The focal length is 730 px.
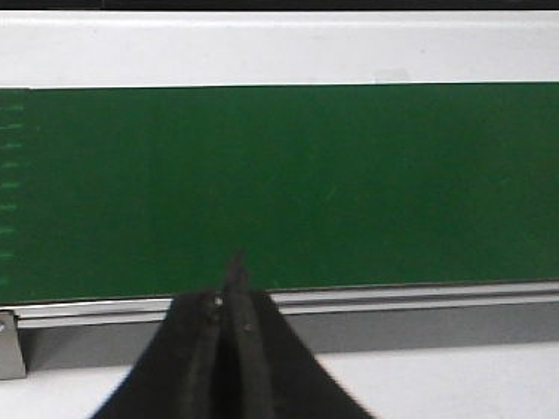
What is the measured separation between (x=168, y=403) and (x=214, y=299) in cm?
3.4

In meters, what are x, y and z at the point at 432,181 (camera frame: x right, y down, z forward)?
(0.087, -0.016, 0.427)

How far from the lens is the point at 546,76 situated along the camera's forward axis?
0.615 m

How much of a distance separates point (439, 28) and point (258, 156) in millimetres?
289

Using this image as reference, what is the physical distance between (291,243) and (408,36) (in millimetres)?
306

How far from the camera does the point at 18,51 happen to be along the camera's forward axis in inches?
21.14

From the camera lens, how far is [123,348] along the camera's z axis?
1.336 ft

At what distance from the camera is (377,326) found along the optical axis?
1.453 ft

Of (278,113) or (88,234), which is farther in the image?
(278,113)

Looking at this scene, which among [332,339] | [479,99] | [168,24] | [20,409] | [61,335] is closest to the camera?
[20,409]

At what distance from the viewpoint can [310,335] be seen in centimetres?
43.2

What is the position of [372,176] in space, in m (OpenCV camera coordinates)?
(0.053, -0.019, 0.422)

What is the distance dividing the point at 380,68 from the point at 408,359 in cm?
25.4

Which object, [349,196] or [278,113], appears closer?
[349,196]

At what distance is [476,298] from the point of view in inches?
15.43

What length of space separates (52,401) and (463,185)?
25.6 cm

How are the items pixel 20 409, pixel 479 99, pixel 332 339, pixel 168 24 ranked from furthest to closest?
1. pixel 168 24
2. pixel 479 99
3. pixel 332 339
4. pixel 20 409

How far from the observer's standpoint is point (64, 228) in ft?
1.204

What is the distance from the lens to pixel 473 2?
0.654 m

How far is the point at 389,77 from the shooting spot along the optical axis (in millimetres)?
584

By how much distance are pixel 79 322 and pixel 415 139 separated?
0.225 meters

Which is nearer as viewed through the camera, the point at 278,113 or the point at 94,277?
the point at 94,277

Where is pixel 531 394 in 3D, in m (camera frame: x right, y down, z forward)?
(0.140, 0.103, 0.431)
